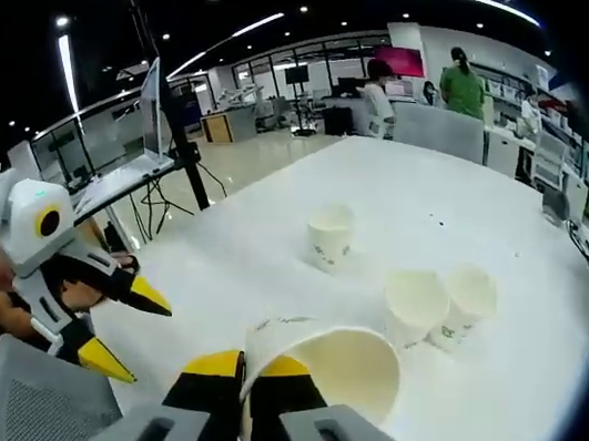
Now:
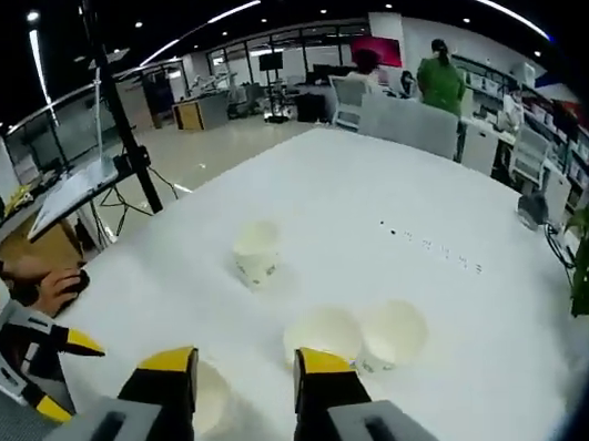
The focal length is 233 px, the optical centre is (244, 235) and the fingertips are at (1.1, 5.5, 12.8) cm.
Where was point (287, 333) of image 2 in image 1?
[388, 294]
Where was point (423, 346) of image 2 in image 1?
[494, 309]
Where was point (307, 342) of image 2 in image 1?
[407, 302]
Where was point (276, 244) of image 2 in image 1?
[354, 223]
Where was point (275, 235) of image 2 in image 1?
[351, 215]
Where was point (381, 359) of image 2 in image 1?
[469, 315]
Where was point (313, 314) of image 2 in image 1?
[405, 277]
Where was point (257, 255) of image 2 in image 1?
[339, 231]
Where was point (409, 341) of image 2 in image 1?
[485, 300]
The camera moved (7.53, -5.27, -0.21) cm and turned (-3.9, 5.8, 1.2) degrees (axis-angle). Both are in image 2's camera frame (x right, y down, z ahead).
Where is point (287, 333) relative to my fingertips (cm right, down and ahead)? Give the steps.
In image 1: (388, 294)
Lens distortion: too large to triangulate
Depth: about 20.2 cm
Right of the camera: about 4.1 cm
Down from the camera: about 9.2 cm
Offset = (right, down, depth) - fingertips = (4.1, 9.2, 20.2) - (1.1, 5.5, 12.8) = (3.0, 3.7, 7.4) cm
Would the fingertips close on that exact spot? no
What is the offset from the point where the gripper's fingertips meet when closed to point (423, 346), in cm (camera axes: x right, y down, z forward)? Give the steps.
In image 1: (494, 309)
Lens distortion: too large to triangulate
Depth: about 15.5 cm
Right of the camera: about 17.1 cm
Down from the camera: about 10.7 cm
Offset = (right, down, depth) - fingertips = (17.1, 10.7, 15.5) - (1.1, 5.5, 12.8) = (16.0, 5.2, 2.7) cm
Would the fingertips close on that exact spot? no
